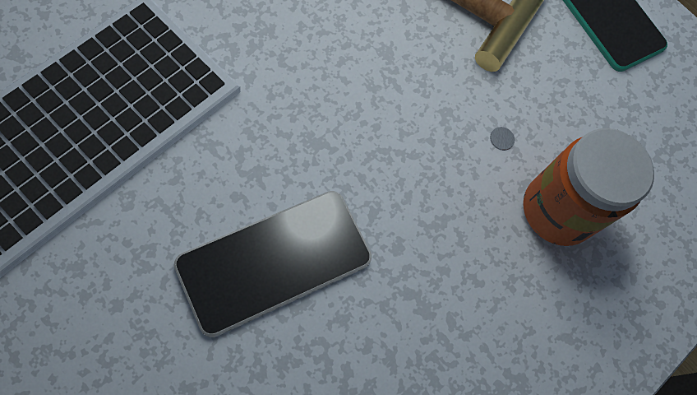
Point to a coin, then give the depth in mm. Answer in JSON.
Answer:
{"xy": [502, 138], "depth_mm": 618}

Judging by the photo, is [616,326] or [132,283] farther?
[616,326]

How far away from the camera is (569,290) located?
22.70 inches

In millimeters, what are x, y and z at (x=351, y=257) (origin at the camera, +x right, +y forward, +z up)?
(2, 555, -51)

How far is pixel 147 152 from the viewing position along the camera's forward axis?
560 millimetres

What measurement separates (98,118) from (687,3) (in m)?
1.528

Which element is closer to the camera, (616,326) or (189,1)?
(616,326)

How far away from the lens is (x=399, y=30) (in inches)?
25.55

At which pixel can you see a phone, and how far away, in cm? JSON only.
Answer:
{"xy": [271, 262], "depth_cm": 54.6}

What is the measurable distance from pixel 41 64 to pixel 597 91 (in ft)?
1.699

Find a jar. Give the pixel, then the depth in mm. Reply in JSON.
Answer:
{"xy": [588, 187], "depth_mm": 494}

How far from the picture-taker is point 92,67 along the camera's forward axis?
0.582 meters

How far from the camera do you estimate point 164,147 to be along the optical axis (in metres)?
0.571

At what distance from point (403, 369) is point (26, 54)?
0.431m

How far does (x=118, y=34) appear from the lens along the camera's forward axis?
596 mm

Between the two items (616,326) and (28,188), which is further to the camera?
(616,326)

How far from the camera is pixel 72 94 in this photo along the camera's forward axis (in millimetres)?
568

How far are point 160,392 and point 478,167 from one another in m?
0.333

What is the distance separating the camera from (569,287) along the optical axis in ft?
1.894

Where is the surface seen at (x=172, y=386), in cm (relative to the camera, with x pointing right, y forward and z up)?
(-13.6, 51.2, -14.6)
